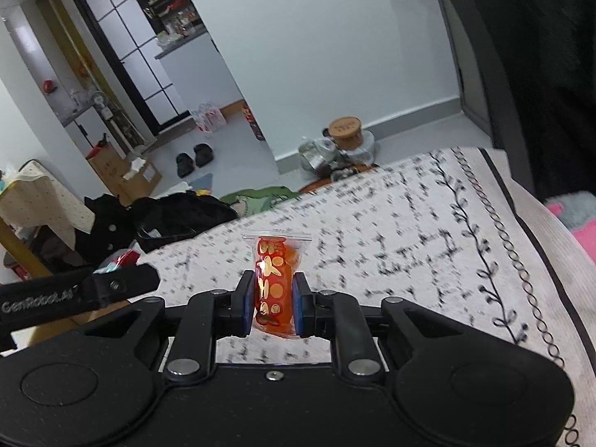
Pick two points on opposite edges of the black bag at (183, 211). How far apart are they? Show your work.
Actual span ≈ 36.0 cm
Edge pixels: (135, 228), (219, 200)
Span in pixels = √((219 − 135)² + (228 − 200)²) = 89 px
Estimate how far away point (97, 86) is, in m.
2.691
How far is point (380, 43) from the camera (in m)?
1.064
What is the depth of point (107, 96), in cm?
272.9
